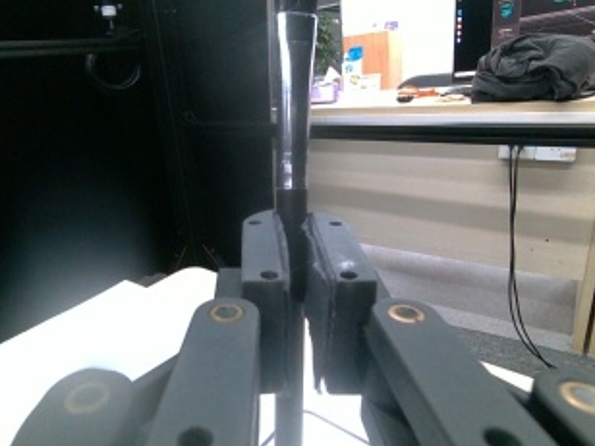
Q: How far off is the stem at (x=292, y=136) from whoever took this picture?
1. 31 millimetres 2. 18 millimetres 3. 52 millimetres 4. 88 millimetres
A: 4. 88 millimetres
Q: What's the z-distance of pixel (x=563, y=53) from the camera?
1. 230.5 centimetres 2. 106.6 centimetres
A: 2. 106.6 centimetres
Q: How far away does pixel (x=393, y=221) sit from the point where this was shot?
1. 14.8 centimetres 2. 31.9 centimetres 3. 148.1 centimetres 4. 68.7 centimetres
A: 3. 148.1 centimetres
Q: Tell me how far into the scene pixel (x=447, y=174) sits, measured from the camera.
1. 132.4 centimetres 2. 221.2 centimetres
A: 1. 132.4 centimetres
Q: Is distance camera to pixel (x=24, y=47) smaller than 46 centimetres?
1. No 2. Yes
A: 1. No
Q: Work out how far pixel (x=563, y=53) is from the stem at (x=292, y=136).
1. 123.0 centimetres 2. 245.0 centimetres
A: 1. 123.0 centimetres
